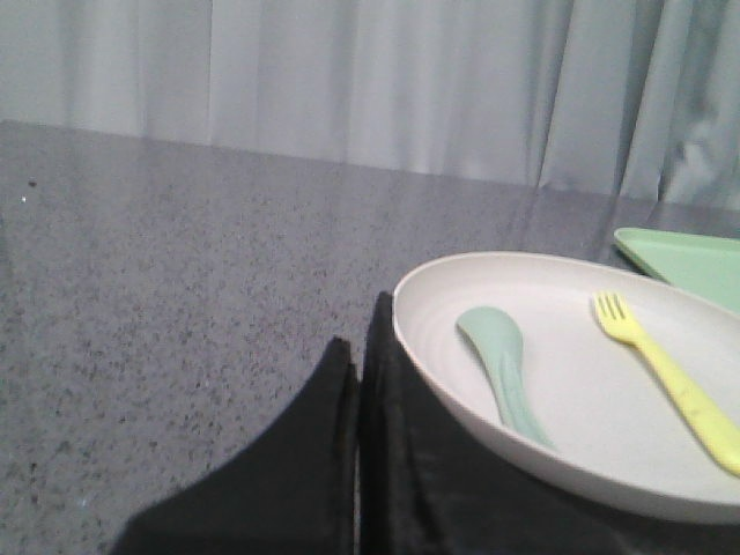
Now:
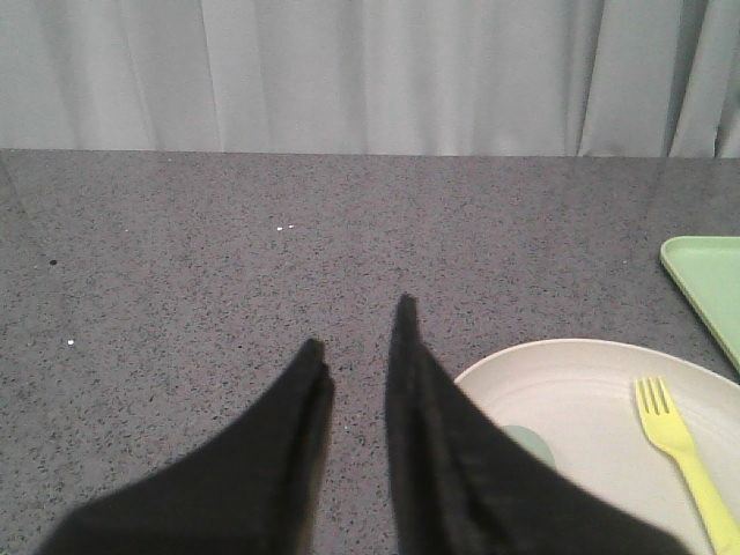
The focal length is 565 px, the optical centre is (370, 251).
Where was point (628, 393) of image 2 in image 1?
[587, 307]
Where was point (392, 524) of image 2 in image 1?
[362, 362]
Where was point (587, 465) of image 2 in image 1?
[550, 347]
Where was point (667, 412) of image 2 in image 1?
[623, 317]
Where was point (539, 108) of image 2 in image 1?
[505, 136]
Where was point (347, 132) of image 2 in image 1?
[330, 140]
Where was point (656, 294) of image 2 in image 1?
[610, 262]
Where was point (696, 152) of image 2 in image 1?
[642, 194]
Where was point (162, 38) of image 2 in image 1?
[171, 31]
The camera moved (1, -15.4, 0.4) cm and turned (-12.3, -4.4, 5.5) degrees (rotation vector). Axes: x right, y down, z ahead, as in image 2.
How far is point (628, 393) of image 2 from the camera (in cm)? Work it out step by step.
Match in image 1: (587, 307)
Lens distortion: small
Without the rotation = (587, 307) rotated by (12.3, 4.4, -5.5) degrees = (639, 161)
Shift in y = 161 - 393 = -232 px
Pixels from centre = 161 - 251 = -90 px
Depth = (focal length · move down - pixels from centre · move ahead) / shift = (565 · (-15.4) - (-90) · 0.4) / (-232) = (-8701 - (-36)) / (-232) = -8665 / (-232) = 37.3 cm
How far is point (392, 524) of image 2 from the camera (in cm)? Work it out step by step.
Match in image 1: (362, 362)
Lens distortion: small
Without the rotation = (362, 362) rotated by (12.3, 4.4, -5.5) degrees = (410, 238)
Shift in y = 238 - 524 = -286 px
Pixels from centre = 238 - 251 = -13 px
Depth = (focal length · move down - pixels from centre · move ahead) / shift = (565 · (-15.4) - (-13) · 0.4) / (-286) = (-8701 - (-5.2)) / (-286) = -8695.8 / (-286) = 30.4 cm
